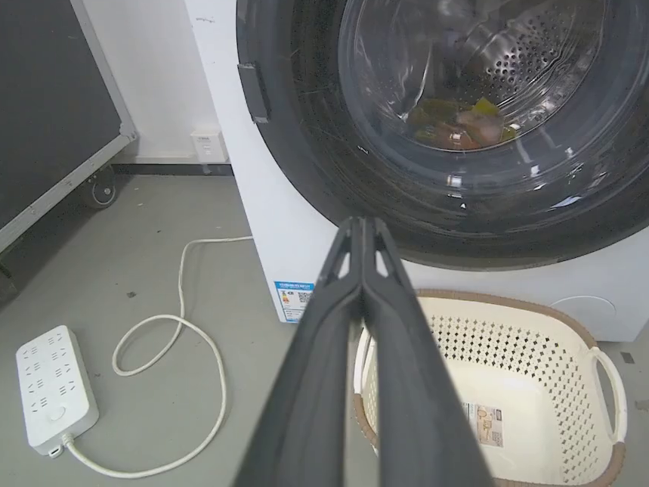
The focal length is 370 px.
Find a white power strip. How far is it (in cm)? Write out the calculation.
Pixel: (56, 389)
Endpoints: (21, 402), (87, 382)
Size in the image = √((87 − 21)² + (402 − 382)²) = 69 px
Actual size ≈ 11.0 cm
Depth = focal length × actual size / size in the image = 370 × 11.0 / 69 = 59.0 cm
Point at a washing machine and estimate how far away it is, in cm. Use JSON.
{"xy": [502, 94], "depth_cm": 42.4}
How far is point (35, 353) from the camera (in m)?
0.669
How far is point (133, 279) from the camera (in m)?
0.850
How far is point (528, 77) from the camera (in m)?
0.409
